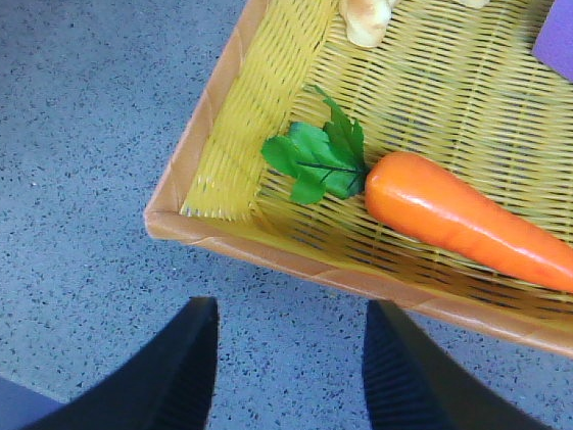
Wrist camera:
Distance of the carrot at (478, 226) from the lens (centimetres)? Close to 26.3 centimetres.
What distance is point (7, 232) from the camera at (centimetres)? I'd say 30.7 centimetres.
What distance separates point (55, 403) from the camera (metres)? About 0.267 metres.
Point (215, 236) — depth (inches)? Maybe 8.5 inches.
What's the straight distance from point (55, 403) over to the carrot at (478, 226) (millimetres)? approx 240 millimetres
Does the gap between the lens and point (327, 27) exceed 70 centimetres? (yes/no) no
